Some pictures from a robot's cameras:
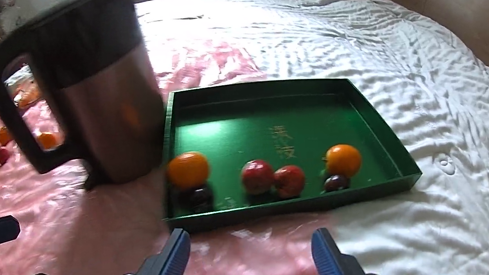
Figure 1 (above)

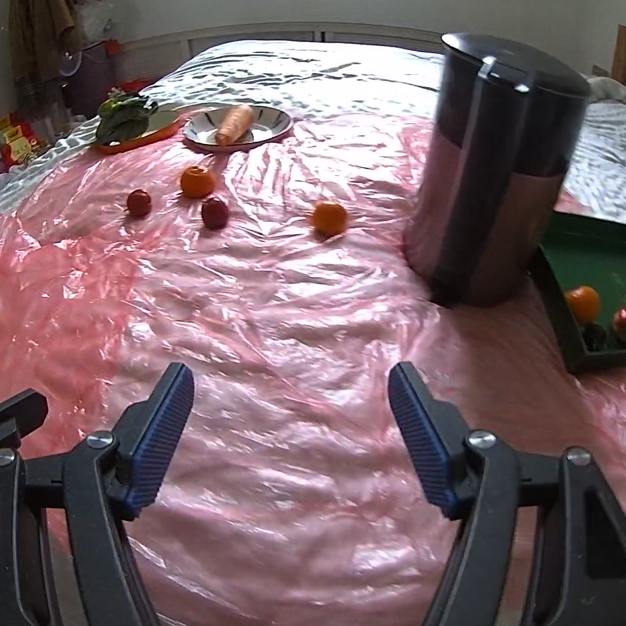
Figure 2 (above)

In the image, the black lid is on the right.
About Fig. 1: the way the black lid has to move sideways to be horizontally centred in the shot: right.
